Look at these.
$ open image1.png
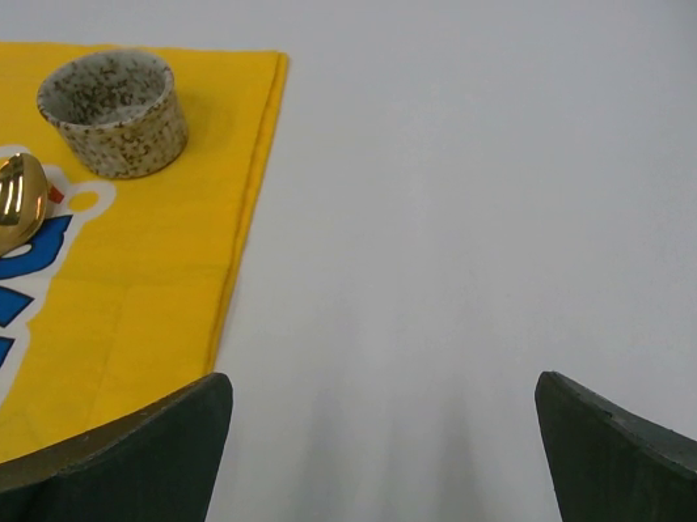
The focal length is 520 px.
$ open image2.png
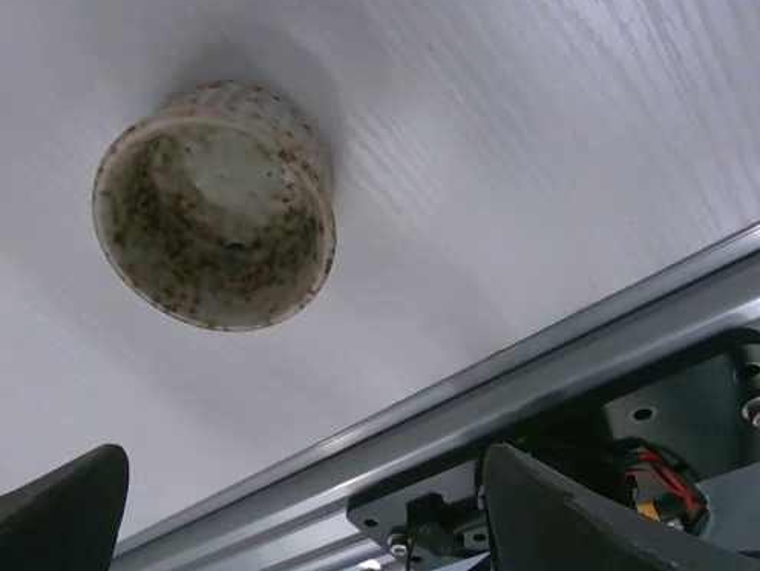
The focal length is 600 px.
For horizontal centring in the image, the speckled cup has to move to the right.
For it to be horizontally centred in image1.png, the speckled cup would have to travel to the right.
